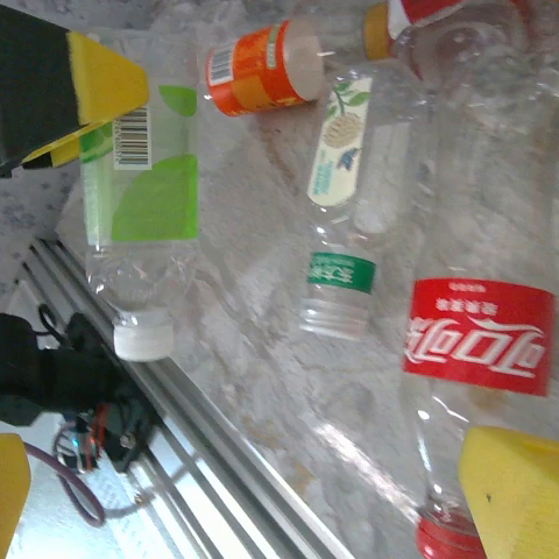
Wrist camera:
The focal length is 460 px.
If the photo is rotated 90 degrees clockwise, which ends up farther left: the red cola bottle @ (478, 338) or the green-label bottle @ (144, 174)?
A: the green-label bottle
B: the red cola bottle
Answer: B
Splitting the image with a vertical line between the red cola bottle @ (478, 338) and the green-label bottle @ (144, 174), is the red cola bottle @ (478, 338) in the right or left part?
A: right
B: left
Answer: A
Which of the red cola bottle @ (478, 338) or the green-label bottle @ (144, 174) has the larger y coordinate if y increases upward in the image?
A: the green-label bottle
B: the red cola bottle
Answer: A
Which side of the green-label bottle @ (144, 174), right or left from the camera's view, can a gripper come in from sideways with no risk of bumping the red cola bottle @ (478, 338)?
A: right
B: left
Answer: B
